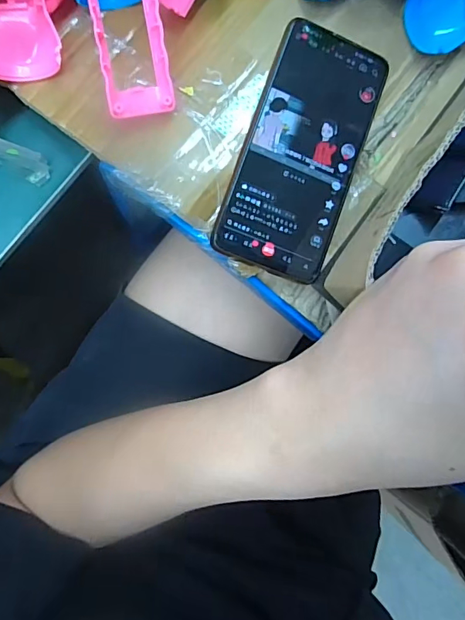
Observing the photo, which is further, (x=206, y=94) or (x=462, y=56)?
(x=462, y=56)

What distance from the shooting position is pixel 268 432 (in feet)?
0.642

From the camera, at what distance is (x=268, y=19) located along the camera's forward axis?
0.305 meters

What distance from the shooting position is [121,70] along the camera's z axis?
296 millimetres

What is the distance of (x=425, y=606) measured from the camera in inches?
56.37

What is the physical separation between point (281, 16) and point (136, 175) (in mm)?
154

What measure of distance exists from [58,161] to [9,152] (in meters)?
0.042

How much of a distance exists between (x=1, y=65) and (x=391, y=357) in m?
0.290

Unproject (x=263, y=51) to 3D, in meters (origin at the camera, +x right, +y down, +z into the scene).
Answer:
(0.022, -0.180, 0.303)

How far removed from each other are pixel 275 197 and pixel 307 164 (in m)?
0.032

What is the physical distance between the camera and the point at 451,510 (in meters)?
0.670

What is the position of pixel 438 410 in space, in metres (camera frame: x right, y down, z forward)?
(0.065, 0.031, 0.151)

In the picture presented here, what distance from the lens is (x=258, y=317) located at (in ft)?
1.168

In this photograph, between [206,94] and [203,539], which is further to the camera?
[203,539]

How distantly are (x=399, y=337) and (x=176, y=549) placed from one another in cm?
28.1

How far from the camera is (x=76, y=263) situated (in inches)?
47.09

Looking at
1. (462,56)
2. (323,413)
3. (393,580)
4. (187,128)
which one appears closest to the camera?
(323,413)

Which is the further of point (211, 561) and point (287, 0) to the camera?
point (211, 561)

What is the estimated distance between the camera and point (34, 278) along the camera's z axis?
1137mm

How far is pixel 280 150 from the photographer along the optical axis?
29.3cm

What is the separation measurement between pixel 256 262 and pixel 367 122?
0.404 feet

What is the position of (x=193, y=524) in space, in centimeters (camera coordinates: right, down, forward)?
(-3.1, 16.6, 37.3)

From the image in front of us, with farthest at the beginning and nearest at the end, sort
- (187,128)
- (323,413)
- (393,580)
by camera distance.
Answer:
(393,580) → (187,128) → (323,413)
